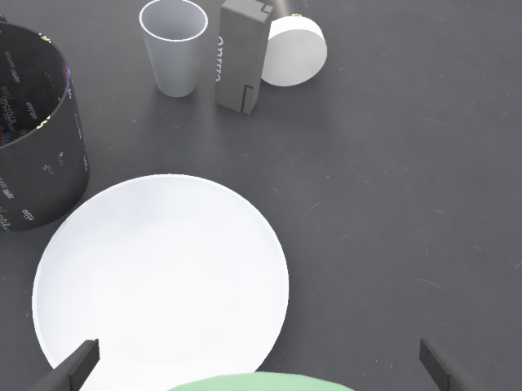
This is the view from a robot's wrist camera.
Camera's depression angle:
58 deg
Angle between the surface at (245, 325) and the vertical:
67 deg
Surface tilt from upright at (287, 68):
0 deg
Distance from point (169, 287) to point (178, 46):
6.5 inches
